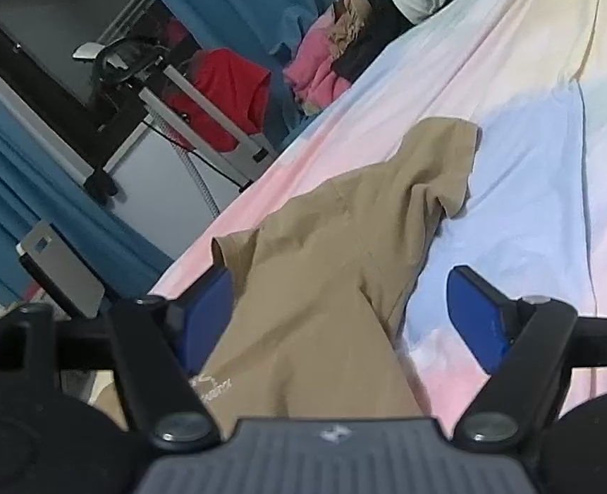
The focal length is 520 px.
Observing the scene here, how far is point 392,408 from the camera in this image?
349 millimetres

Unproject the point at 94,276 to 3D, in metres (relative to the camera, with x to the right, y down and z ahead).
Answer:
(-0.811, 0.138, 1.938)

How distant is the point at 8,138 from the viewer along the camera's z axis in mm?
1898

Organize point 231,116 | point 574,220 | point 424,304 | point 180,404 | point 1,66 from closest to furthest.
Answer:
1. point 180,404
2. point 574,220
3. point 424,304
4. point 231,116
5. point 1,66

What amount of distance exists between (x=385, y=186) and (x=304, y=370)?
0.199 m

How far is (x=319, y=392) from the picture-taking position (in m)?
0.420

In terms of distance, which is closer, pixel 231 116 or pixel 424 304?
pixel 424 304

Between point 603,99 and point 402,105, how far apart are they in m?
0.321

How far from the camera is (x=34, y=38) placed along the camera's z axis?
1.960 meters

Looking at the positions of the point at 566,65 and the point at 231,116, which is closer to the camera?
the point at 566,65

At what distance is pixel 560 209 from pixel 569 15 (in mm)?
282

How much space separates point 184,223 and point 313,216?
167.8cm

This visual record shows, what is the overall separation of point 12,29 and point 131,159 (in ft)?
2.727

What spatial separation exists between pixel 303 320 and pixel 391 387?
0.160 meters

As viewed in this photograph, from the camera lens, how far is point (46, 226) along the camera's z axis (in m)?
1.810

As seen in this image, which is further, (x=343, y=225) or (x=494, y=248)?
(x=343, y=225)

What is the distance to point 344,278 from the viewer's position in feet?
1.635

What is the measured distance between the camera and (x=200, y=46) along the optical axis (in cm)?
179.1

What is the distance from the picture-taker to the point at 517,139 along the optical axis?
432 millimetres

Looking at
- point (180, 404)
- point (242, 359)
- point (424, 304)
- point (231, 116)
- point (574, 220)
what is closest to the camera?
point (180, 404)

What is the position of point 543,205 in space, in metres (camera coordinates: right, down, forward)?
(0.176, -0.027, 0.356)

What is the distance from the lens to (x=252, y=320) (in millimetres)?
571

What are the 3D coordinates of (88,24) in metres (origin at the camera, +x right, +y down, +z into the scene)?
(-0.935, -0.905, 1.954)
